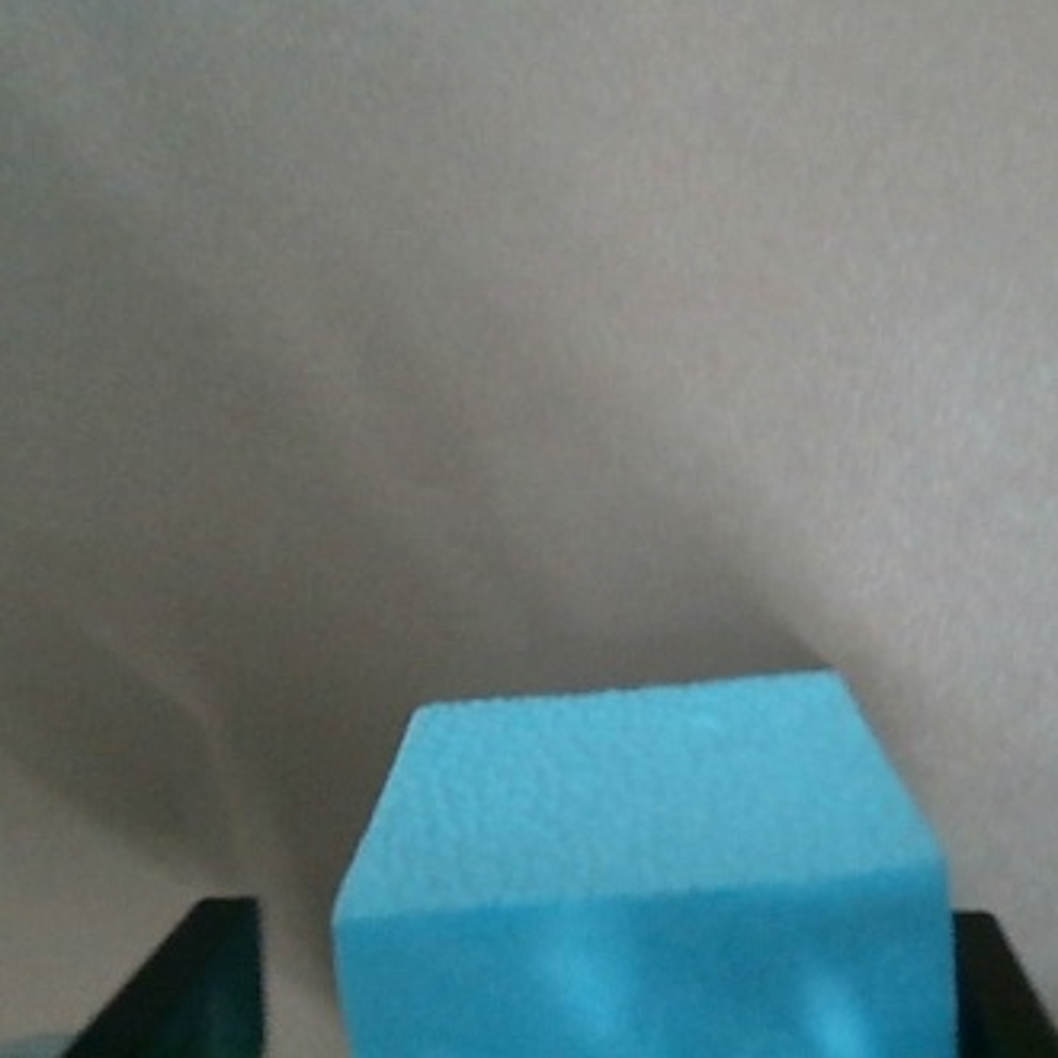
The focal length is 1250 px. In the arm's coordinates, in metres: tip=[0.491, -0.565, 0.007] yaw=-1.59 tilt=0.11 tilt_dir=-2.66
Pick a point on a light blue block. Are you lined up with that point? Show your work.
Light blue block: pixel (639, 1011)
Where the gripper would land: (599, 980)
Offset right in the picture ≈ 0.006 m
Offset up in the picture ≈ 0.022 m (measured in the arm's xy plane; from this camera angle, the point appears below the landing spot)
Picture right, in the arm's axes = (cos(yaw), sin(yaw)) = (cos(-1.59), sin(-1.59)) = (-0.019, -1.000)
Picture up, in the arm's axes = (-sin(yaw), cos(yaw)) = (1.000, -0.019)
Move = offset right × picture right + offset up × picture up = 0.006 × (-0.019, -1.000) + 0.022 × (1.000, -0.019) = (0.022, -0.006) m
New position = tip + move = (0.491, -0.565) + (0.022, -0.006) = (0.513, -0.571) m
Distance to move = √(0.022² + (-0.006)²) = 0.023 m
Lined up (within 0.02 m)? 0.023 ≥ 0.02, so no
